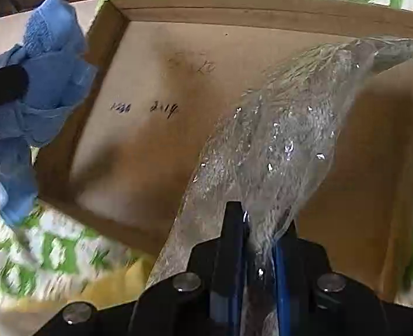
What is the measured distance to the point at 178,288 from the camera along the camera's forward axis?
3.12 inches

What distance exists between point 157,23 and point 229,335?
32.3cm

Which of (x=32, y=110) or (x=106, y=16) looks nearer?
(x=32, y=110)

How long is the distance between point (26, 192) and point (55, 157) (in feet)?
0.41

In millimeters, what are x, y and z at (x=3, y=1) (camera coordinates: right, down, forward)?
(-1157, -849, 1616)

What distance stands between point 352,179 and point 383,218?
3.5cm

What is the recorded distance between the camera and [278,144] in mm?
122

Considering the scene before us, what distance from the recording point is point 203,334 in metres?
0.07

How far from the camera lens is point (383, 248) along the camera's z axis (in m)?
0.21

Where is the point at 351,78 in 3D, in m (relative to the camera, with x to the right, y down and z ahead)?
(0.053, -0.033, 0.122)

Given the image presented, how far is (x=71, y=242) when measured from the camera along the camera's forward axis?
0.994 feet

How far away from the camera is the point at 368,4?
22.0cm

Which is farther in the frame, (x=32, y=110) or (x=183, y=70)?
(x=183, y=70)

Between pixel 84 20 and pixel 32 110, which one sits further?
pixel 84 20

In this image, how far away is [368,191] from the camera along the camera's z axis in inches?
8.92

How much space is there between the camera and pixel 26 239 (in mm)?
315

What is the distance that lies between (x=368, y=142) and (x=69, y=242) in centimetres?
26.0
